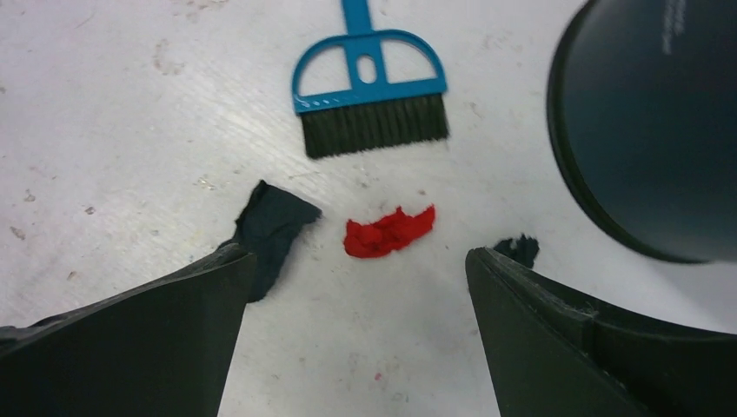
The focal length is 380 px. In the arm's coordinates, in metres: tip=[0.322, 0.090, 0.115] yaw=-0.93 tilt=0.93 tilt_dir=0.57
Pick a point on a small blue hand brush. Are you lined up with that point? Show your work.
Small blue hand brush: at (380, 115)
Going straight down, the gripper lands at: (345, 244)
Offset right in the image ≈ 0.024 m
Offset up in the image ≈ 0.089 m
Image right, in the arm's axes = (cos(yaw), sin(yaw)) = (cos(-0.93), sin(-0.93)) = (0.598, -0.802)
Image up, in the arm's axes = (-sin(yaw), cos(yaw)) = (0.802, 0.598)
Move = offset right × image right + offset up × image up = 0.024 × (0.598, -0.802) + 0.089 × (0.802, 0.598) = (0.086, 0.034) m
Goal = tip + move = (0.322, 0.090) + (0.086, 0.034) = (0.408, 0.124) m
Distance to move = √(0.086² + 0.034²) = 0.092 m
Lined up (within 0.02 m)? 0.092 ≥ 0.02, so no
